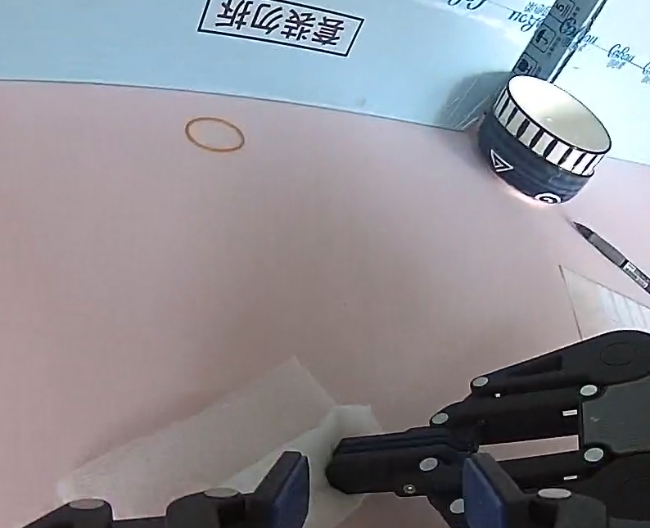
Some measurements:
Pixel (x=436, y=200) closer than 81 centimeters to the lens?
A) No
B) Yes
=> B
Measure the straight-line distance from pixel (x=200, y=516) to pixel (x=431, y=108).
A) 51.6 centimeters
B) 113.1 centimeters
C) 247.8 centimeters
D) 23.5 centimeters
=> A
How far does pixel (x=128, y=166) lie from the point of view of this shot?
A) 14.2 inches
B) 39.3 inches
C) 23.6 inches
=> A
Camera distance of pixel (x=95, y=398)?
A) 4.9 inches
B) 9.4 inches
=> B
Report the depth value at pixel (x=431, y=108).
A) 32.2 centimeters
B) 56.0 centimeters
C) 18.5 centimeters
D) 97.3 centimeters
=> B
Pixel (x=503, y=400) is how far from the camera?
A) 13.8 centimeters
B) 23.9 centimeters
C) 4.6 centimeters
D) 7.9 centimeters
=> B
